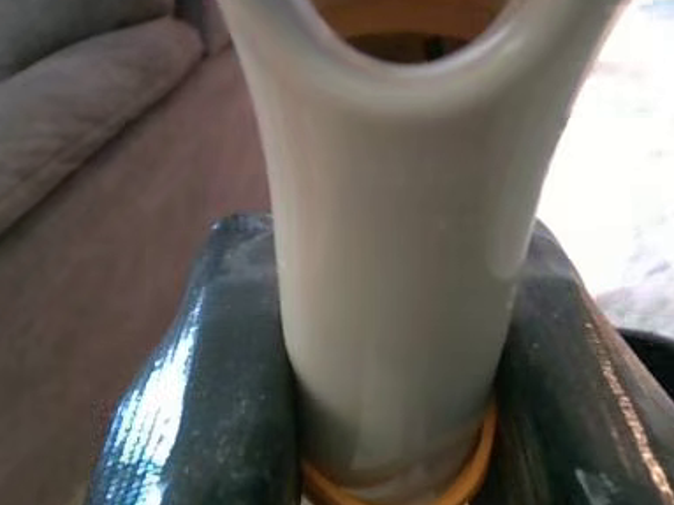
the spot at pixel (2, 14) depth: 0.93 meters
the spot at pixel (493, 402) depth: 0.07 meters
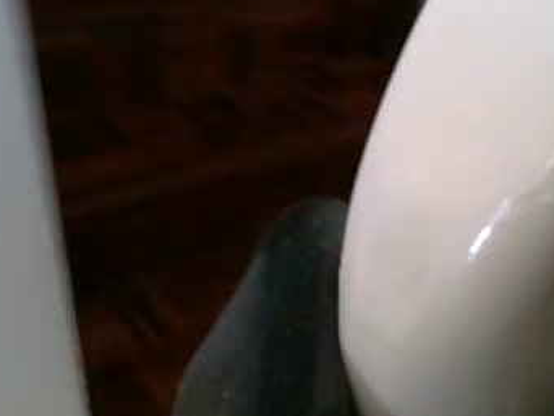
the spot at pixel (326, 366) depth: 0.06 meters
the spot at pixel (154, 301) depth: 0.86 meters
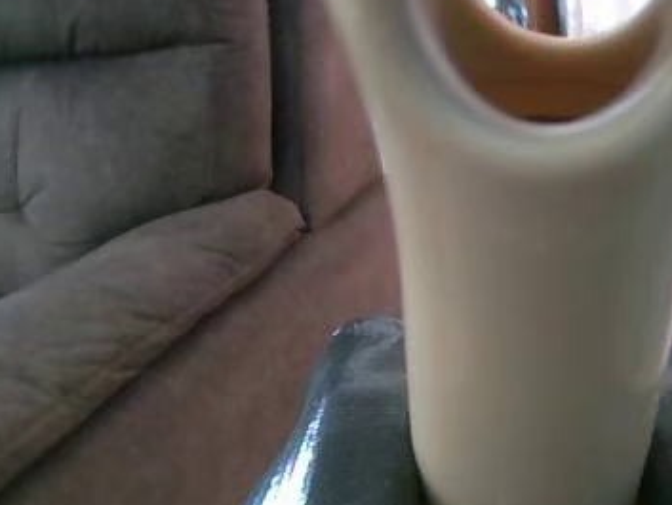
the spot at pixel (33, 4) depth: 0.92 meters
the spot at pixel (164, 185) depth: 0.90 meters
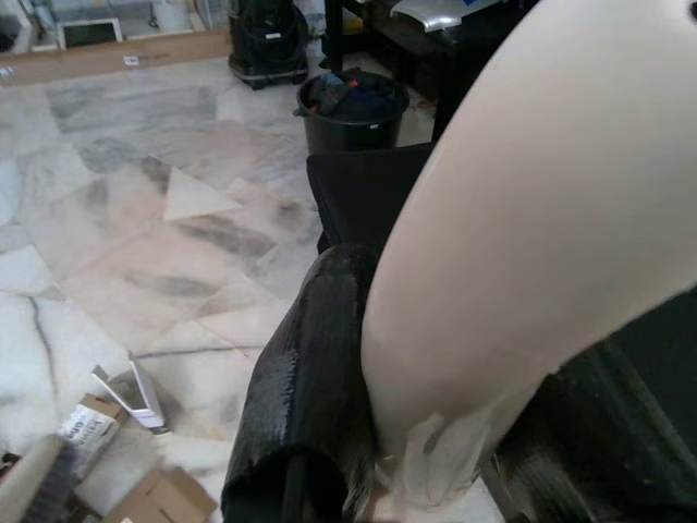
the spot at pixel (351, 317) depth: 0.07 meters
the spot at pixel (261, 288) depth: 1.00 meters
